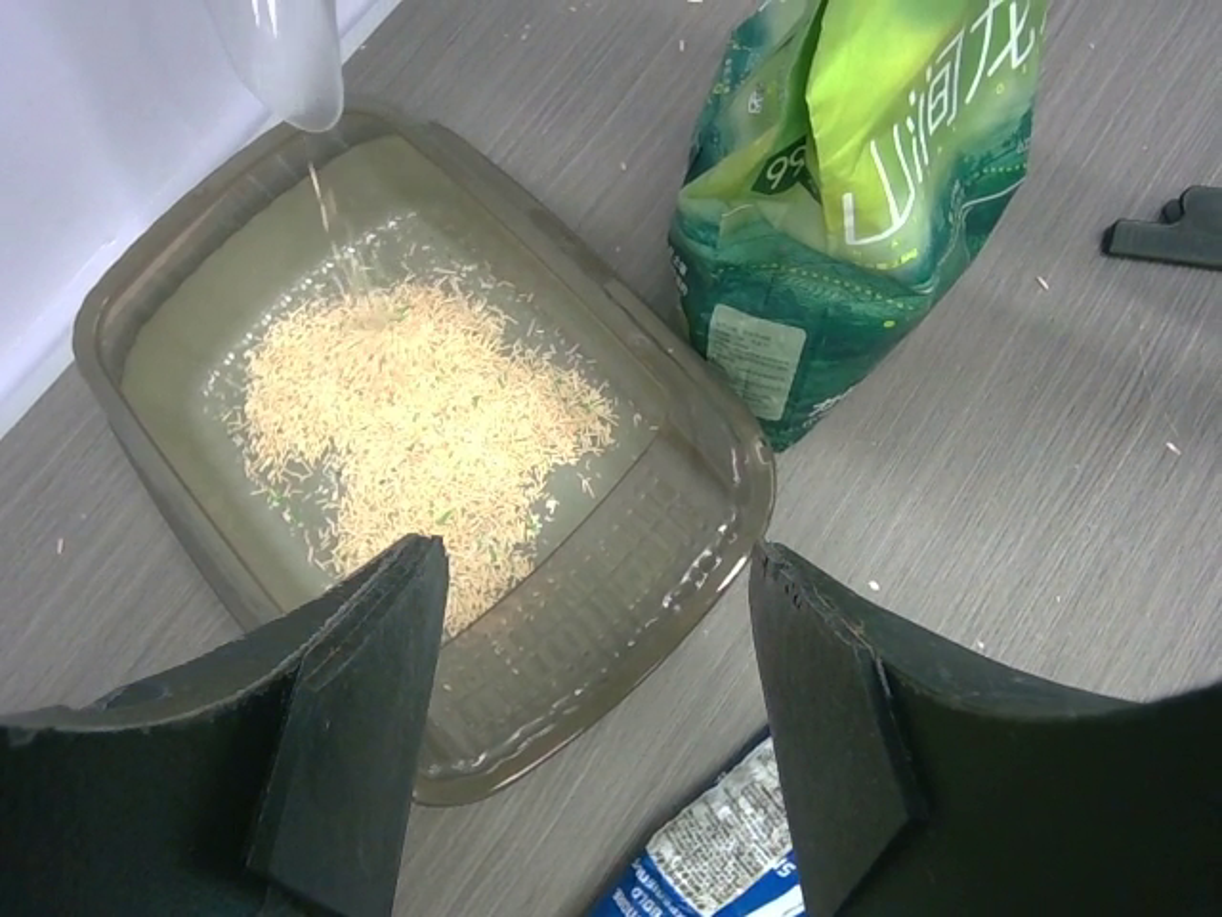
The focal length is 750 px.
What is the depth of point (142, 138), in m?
0.505
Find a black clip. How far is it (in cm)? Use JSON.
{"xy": [1186, 237], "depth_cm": 43.9}
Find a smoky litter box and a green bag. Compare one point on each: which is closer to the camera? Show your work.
Smoky litter box: pixel (358, 348), depth ≈ 48.1 cm
Green bag: pixel (860, 163), depth ≈ 24.9 cm
Comparison: 24.9 < 48.1
Closer to the camera: green bag
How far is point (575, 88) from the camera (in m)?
0.526
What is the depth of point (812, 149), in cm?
24.9
